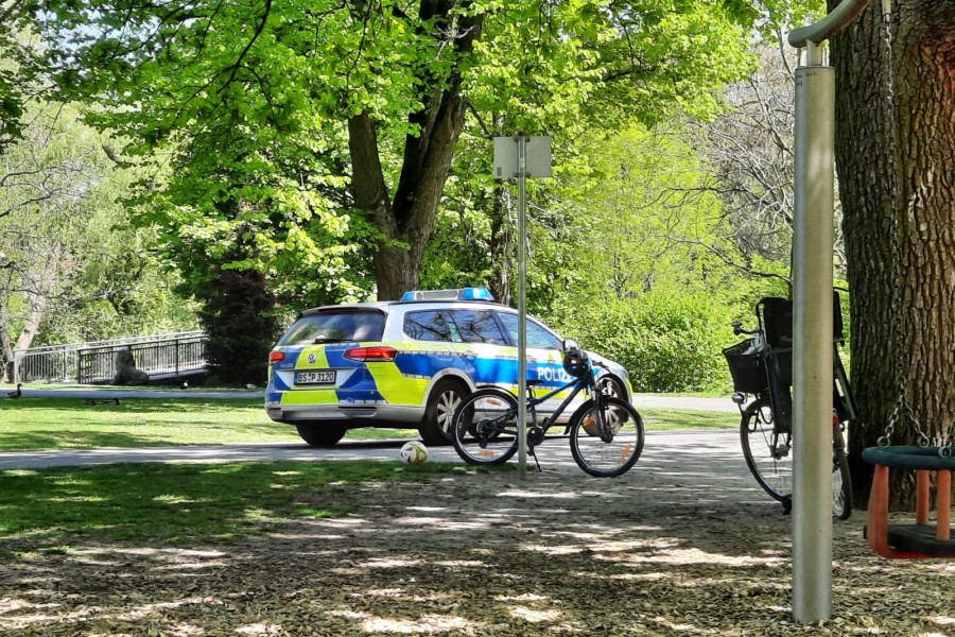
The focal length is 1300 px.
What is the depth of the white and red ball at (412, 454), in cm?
1261.7
